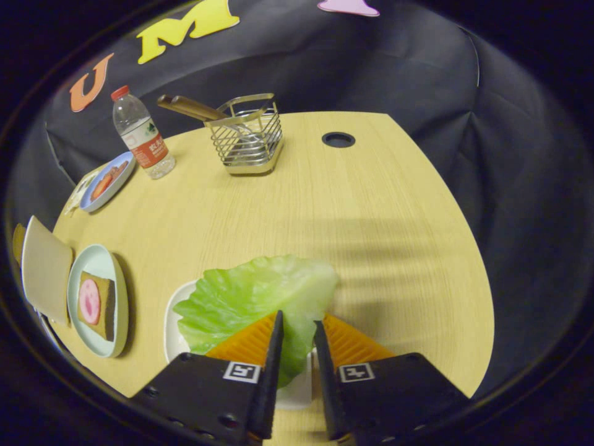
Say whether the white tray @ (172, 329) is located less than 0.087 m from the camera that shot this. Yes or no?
no
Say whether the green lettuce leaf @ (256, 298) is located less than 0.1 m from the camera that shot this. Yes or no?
no
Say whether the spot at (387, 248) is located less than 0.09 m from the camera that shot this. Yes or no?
no
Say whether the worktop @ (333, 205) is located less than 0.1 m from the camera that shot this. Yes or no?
no
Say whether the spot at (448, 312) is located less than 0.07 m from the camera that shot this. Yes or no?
no
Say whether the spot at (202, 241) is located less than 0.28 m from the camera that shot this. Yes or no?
yes
